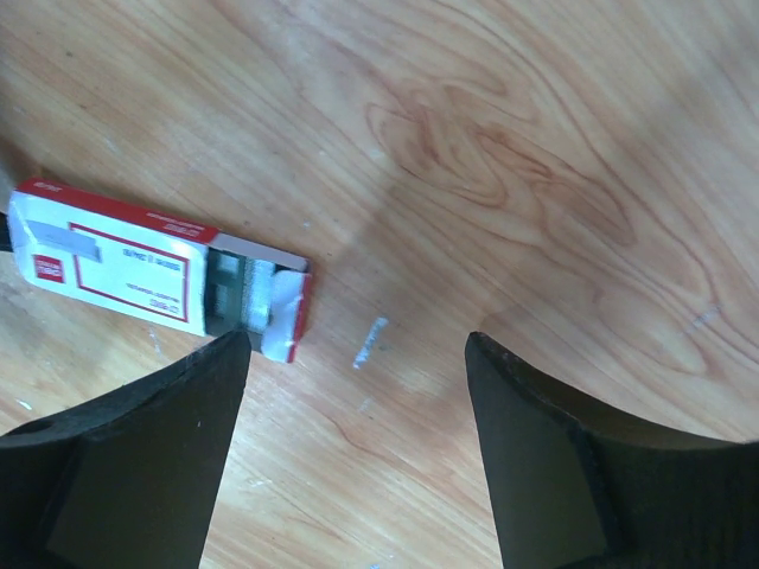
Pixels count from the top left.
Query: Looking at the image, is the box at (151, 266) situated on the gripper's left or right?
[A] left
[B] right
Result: [A]
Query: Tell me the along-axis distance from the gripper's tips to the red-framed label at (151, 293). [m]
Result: 0.017 m.
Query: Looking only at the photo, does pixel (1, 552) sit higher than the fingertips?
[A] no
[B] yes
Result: [A]
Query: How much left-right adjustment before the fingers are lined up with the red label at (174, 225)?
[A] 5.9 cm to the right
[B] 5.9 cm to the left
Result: [B]
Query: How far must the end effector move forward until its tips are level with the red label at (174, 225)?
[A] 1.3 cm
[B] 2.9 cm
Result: [B]
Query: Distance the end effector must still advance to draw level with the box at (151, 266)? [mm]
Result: 20 mm.
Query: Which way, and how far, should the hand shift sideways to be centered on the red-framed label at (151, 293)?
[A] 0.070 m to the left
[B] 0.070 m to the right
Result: [A]
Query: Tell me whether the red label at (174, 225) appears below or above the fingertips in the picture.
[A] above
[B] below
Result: [A]
